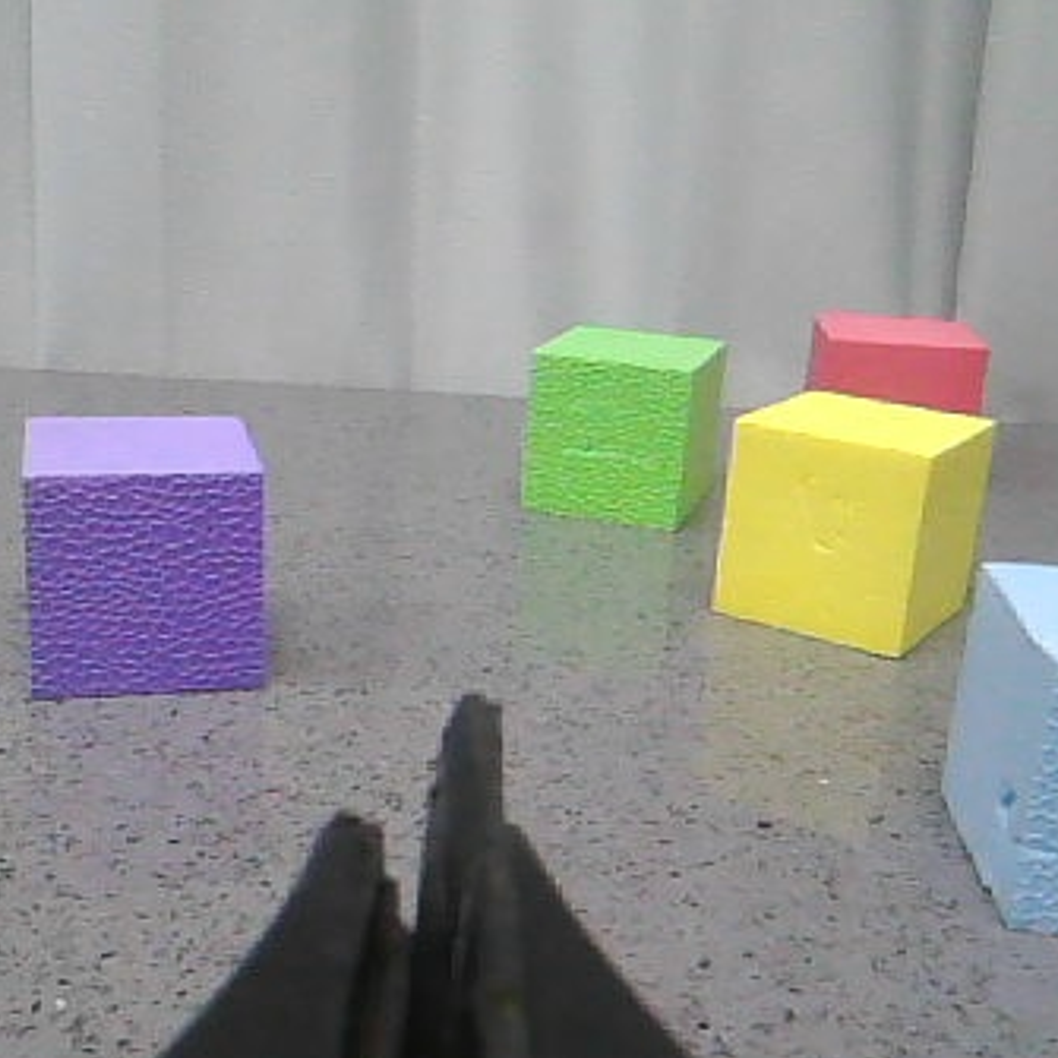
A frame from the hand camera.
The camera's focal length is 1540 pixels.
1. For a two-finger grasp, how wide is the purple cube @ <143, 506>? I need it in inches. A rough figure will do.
Roughly 2 inches
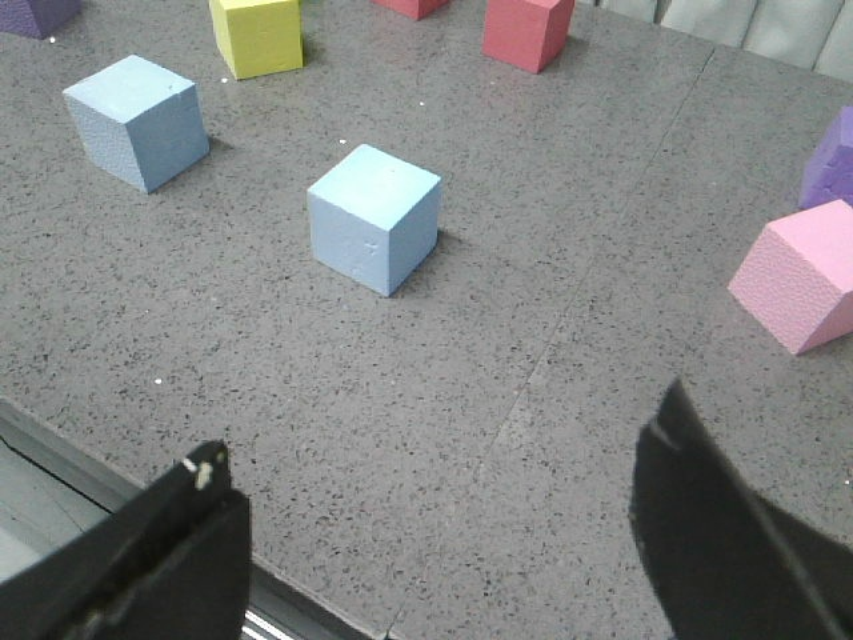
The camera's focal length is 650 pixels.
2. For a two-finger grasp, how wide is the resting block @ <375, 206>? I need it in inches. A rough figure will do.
Roughly 4 inches
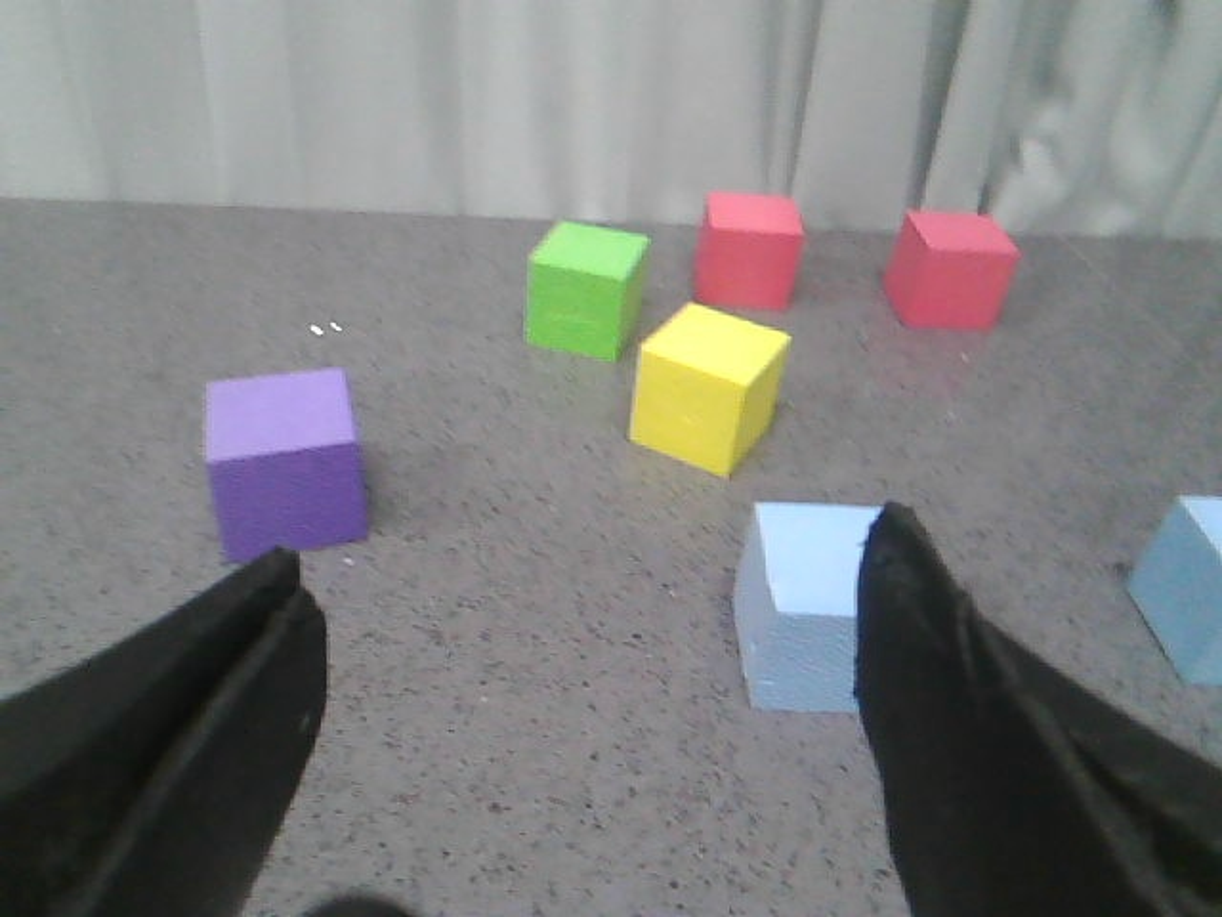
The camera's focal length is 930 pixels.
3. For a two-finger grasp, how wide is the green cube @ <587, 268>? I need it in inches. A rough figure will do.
Roughly 3 inches
